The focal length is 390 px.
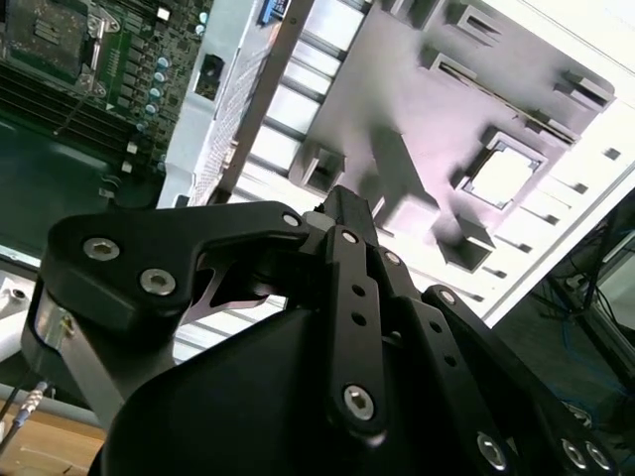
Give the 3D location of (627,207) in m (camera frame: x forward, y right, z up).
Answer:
(1.244, 0.997, 0.087)

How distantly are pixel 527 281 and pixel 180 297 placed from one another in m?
0.46

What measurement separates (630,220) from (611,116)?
3.925ft

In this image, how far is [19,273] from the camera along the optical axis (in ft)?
0.81

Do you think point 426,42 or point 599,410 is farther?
point 599,410

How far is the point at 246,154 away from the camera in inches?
14.05

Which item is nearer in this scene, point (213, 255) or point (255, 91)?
point (213, 255)

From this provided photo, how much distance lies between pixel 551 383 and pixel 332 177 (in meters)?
1.89

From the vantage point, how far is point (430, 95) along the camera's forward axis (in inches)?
13.28

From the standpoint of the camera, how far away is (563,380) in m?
1.74

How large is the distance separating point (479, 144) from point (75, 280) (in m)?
0.36

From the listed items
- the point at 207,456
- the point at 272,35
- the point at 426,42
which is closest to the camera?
the point at 207,456

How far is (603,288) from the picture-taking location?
4.250 ft

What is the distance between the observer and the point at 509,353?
10.9 cm

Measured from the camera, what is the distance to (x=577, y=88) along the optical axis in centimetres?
30.9

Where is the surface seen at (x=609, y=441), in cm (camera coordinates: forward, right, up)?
(197.7, 149.1, -105.2)

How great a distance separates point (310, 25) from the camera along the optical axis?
1.040 ft

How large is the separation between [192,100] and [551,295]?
4.818 ft

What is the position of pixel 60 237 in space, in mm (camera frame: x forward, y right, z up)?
(74, -49, 0)

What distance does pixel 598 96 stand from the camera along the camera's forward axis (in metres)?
0.31

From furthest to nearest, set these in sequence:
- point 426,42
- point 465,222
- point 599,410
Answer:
point 599,410
point 465,222
point 426,42

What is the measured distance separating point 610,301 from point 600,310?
28.8cm

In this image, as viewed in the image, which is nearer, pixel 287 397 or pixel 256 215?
pixel 287 397
